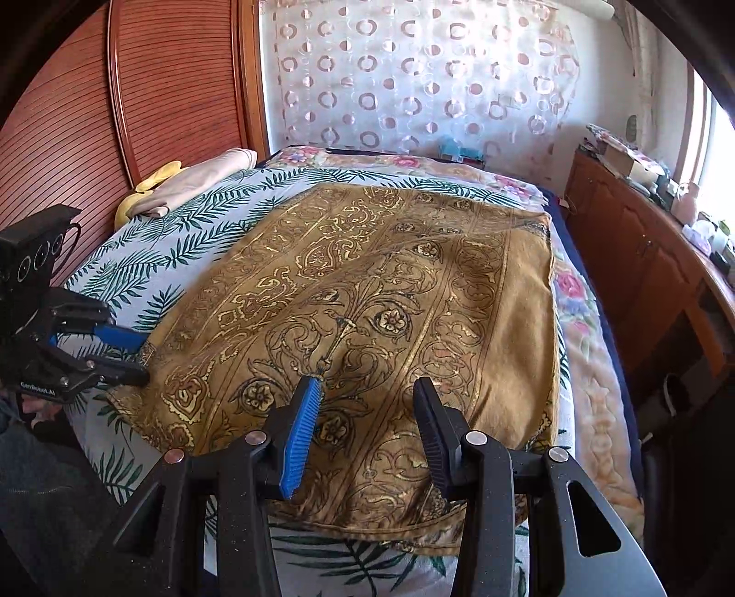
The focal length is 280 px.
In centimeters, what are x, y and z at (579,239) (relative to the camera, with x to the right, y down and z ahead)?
(134.3, -46.8, 139.1)

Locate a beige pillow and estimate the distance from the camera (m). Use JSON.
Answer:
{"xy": [202, 179], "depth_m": 0.450}

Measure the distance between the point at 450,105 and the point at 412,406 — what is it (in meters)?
2.071

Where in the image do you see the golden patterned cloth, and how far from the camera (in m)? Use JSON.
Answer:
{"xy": [377, 294], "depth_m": 0.160}

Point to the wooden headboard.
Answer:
(138, 92)

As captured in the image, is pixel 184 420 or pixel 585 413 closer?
pixel 184 420

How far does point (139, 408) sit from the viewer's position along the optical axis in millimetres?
121

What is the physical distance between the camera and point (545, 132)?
1.351m

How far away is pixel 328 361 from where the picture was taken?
0.433ft

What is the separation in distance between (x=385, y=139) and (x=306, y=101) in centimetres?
70.4

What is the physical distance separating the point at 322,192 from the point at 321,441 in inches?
11.23

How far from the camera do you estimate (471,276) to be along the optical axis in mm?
170

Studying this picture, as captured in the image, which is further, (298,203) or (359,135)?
(359,135)

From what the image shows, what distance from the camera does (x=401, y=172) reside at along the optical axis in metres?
1.114

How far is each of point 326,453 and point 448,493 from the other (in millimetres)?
60

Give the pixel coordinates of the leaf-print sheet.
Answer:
(138, 267)

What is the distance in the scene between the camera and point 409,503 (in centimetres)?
9.0

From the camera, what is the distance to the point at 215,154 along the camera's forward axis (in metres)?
1.021

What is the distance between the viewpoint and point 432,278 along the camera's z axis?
0.558 ft

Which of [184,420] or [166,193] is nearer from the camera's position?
[184,420]

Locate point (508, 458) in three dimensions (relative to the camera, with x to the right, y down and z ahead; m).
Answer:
(0.038, 0.039, 0.063)
